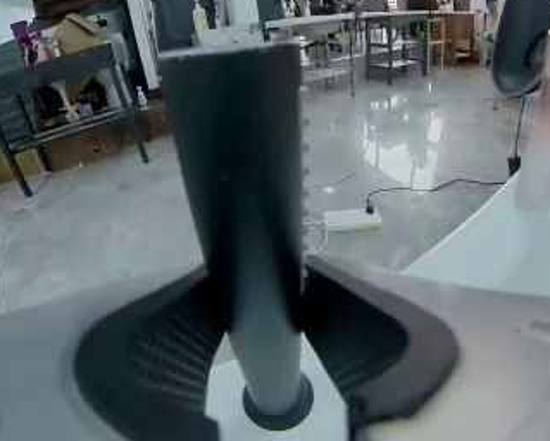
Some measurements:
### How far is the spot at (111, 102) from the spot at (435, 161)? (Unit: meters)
2.5 meters.

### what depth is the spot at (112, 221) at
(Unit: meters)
1.2 meters.

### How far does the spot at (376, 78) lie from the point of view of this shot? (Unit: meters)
2.7 meters.

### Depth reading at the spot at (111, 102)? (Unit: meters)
1.8 meters.

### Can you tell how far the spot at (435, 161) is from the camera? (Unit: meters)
1.3 meters.

